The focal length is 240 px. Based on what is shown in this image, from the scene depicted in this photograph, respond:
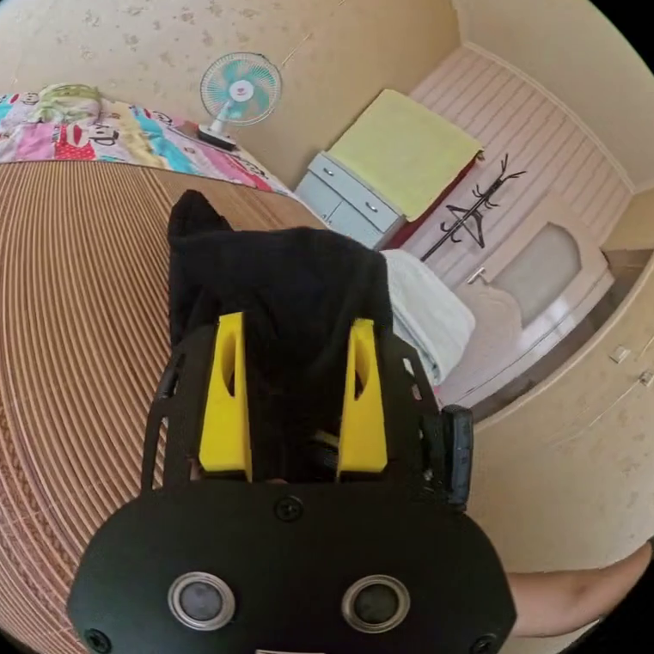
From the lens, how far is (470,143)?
4.521ft

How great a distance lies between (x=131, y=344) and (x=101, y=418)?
0.271 ft

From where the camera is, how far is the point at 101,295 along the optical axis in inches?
7.43

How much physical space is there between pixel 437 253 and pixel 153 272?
2.257 metres

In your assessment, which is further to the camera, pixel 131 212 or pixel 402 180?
pixel 402 180

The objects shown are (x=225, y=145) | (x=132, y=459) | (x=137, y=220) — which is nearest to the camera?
(x=132, y=459)

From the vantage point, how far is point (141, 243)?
0.886ft

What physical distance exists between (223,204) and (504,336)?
241.8 cm

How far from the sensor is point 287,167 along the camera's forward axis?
1.701 metres

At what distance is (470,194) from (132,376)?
2.443 meters

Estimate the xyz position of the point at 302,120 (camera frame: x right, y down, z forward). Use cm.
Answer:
(-14.2, -150.4, 137.1)

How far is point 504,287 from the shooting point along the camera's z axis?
1845 millimetres

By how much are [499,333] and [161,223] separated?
251.2 cm

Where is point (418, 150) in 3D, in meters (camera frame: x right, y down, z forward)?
(0.765, -1.383, 1.556)

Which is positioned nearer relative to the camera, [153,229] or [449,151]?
[153,229]

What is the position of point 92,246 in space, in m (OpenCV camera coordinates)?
(-0.302, -0.104, 0.206)

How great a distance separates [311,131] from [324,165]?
306mm

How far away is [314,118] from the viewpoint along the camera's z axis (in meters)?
1.412

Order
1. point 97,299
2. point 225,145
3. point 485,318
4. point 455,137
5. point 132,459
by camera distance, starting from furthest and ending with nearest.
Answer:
point 485,318, point 455,137, point 225,145, point 97,299, point 132,459

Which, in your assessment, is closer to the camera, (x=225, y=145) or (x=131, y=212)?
(x=131, y=212)

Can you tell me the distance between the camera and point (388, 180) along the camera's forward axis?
1705 millimetres

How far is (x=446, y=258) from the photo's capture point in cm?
202.0

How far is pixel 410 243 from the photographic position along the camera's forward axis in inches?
83.28
